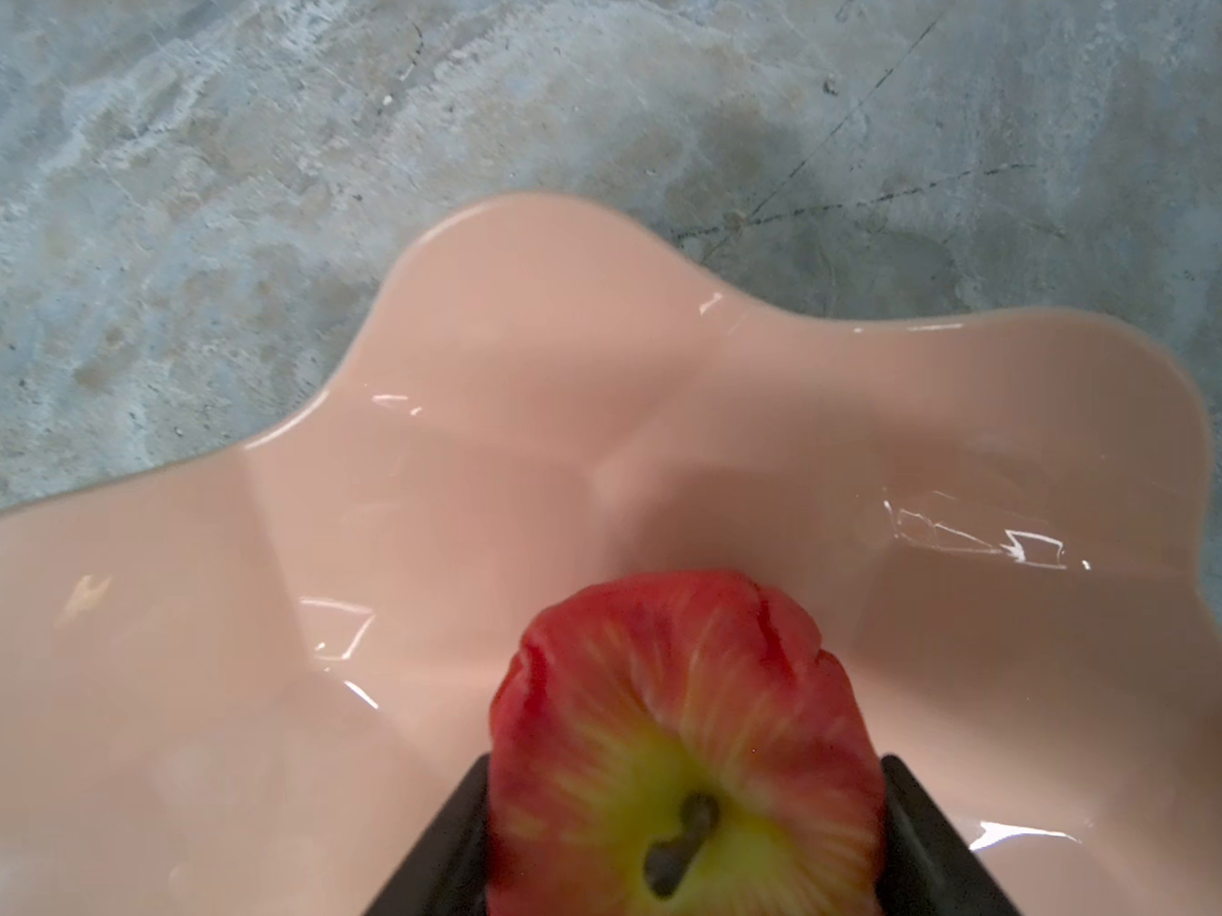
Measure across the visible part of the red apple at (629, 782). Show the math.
Actual span: about 5.2 cm
Endpoints: (489, 782), (883, 782)
Span in the image = 883 - 489 = 394 px
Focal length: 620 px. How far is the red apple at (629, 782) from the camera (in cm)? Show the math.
Depth = focal length * actual span / span in the image = 620 * 5.2 / 394 = 8.2 cm
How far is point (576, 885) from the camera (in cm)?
7.5
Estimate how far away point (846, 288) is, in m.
0.16
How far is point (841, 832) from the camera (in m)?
0.08
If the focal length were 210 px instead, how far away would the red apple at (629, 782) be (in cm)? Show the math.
Depth = focal length * actual span / span in the image = 210 * 5.2 / 394 = 2.8 cm
